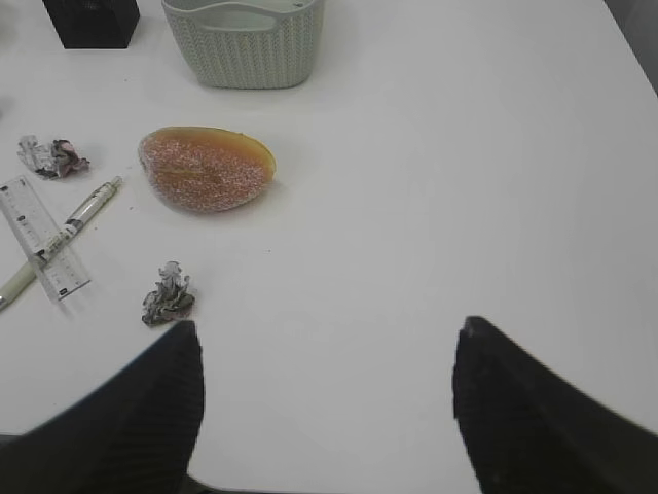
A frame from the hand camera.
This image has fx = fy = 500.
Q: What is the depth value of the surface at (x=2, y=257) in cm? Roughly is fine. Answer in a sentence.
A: That's 40 cm.
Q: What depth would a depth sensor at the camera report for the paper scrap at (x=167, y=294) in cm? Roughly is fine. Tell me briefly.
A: Estimated at 36 cm.
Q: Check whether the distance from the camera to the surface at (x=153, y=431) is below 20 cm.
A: yes
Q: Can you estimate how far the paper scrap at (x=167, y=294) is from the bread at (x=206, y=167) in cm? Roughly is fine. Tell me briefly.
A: Roughly 10 cm in a straight line.
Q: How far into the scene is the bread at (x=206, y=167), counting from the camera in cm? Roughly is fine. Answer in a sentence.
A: It's about 39 cm away.
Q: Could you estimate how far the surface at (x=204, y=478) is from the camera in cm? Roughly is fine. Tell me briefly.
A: Looks like 31 cm.
